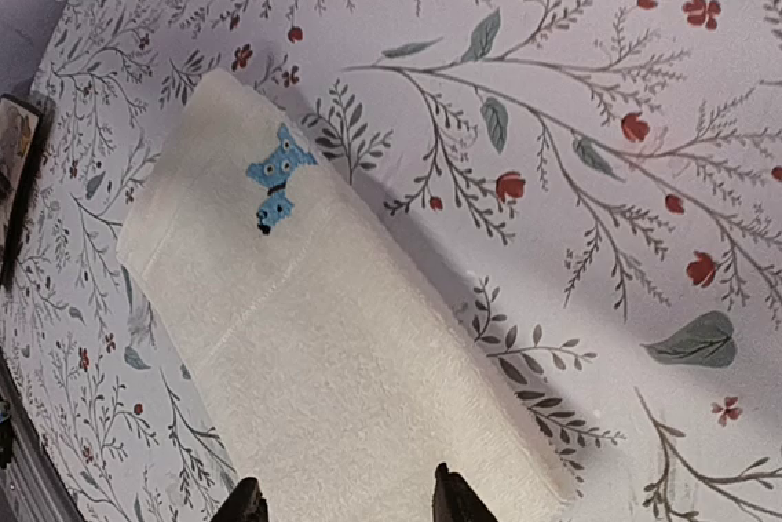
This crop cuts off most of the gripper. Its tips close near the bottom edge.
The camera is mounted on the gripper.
In the image from the wrist camera, what shift lines the gripper up on the small blue dog motif seen at 273,172?
Answer: 33 mm to the left, then 31 mm up
gripper axis vs the cream towel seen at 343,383: inside 20 mm?
Answer: no
Depth reading at the cream towel?
Answer: 183 mm
How far forward, along the gripper's axis, is the small blue dog motif seen at 273,172 from the tips of the jaws?
Answer: 148 mm
